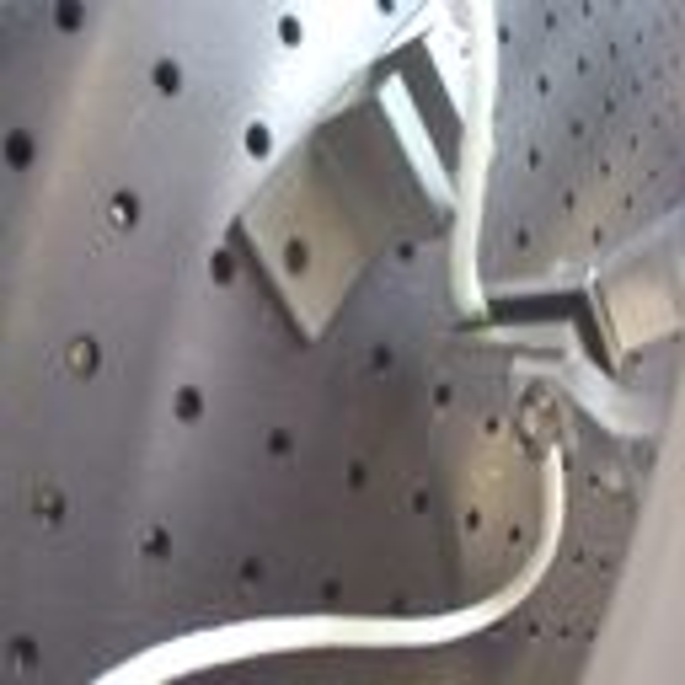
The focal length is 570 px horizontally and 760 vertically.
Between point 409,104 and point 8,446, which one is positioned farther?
point 409,104

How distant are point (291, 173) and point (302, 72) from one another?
0.071ft

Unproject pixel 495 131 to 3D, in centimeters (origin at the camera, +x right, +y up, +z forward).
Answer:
(4.9, 5.4, 17.7)

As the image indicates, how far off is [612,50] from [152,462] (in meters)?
0.24

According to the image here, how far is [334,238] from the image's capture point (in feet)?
0.45

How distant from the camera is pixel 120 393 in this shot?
0.11 m

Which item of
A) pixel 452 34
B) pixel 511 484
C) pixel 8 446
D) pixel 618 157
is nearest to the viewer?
pixel 8 446

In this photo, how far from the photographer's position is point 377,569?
0.15 meters

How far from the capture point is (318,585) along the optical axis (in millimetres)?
139

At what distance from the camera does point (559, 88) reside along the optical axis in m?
0.20

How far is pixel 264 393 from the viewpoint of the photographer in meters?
0.13

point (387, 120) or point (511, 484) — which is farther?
point (511, 484)

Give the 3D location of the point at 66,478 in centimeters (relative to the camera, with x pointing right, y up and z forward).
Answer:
(-5.7, -2.0, 10.3)

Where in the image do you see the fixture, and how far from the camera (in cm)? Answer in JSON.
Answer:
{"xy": [345, 195], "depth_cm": 13.8}

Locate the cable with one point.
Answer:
(473, 216)

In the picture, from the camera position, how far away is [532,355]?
0.361ft

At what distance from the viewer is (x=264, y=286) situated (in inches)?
5.07

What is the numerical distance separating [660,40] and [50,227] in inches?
12.22

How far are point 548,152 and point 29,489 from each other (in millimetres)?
185
